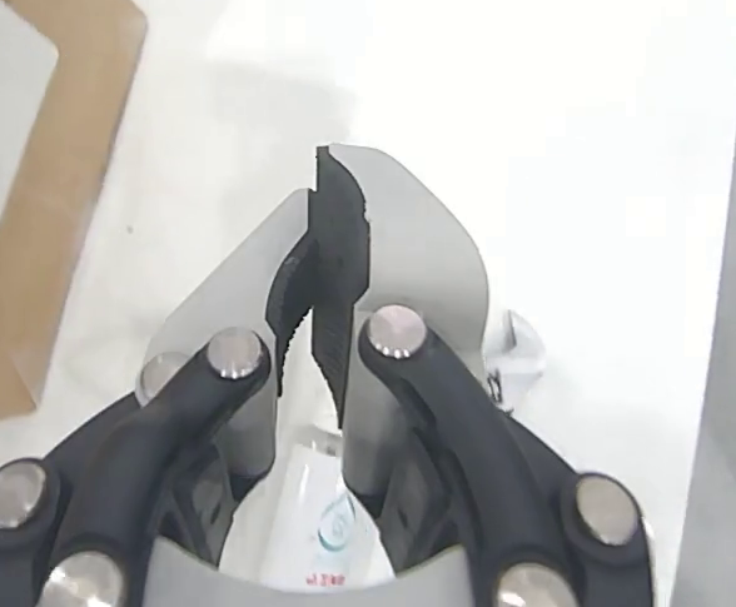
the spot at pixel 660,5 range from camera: 30.0 cm
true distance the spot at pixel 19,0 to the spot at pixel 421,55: 20.1 cm
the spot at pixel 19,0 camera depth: 22.5 cm
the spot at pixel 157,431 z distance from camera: 7.8 cm
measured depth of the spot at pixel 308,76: 32.4 cm
